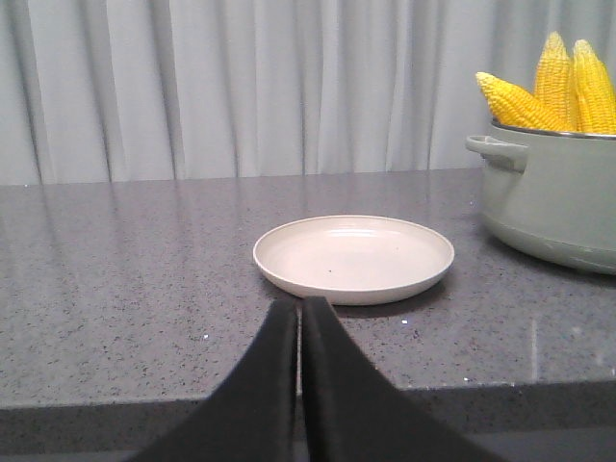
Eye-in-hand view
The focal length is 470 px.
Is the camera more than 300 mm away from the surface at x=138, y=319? yes
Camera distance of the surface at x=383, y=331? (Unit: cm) 37.7 cm
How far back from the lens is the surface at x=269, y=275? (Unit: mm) 426 mm
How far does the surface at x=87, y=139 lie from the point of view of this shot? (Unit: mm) 903 mm
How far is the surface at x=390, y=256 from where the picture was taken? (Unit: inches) 19.5 in
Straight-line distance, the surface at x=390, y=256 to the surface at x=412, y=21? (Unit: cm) 52.6 cm
